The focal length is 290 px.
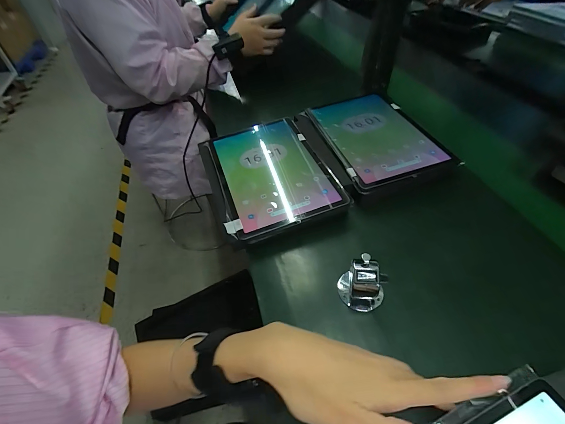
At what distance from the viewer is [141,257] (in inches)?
54.88

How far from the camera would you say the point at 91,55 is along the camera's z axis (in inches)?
29.84

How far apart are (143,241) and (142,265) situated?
12.1 cm

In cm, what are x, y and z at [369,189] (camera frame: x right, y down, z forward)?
(13.2, -3.4, 43.3)

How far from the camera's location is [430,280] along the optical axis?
38.5cm

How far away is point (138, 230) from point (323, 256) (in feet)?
4.497

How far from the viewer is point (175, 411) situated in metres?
0.864

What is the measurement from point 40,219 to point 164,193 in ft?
4.201

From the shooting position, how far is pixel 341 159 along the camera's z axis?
0.476m

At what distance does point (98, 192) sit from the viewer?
71.47 inches

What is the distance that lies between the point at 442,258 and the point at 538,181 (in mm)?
242

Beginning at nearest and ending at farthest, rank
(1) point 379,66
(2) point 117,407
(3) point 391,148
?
(2) point 117,407 < (3) point 391,148 < (1) point 379,66

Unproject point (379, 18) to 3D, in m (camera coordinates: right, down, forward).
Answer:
(0.204, -0.407, 0.602)

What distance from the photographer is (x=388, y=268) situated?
0.402 m

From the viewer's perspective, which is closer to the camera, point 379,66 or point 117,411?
point 117,411

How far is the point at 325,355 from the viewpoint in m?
0.224

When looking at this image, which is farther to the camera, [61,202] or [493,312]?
[61,202]

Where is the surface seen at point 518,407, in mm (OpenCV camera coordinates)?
(197, 163, 239)

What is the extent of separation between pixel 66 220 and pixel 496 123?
212.6 centimetres

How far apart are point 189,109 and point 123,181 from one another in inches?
50.65

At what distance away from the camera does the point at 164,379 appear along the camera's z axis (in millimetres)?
274

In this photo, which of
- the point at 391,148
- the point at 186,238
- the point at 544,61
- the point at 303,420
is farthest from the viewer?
the point at 186,238

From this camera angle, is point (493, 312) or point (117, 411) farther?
point (493, 312)
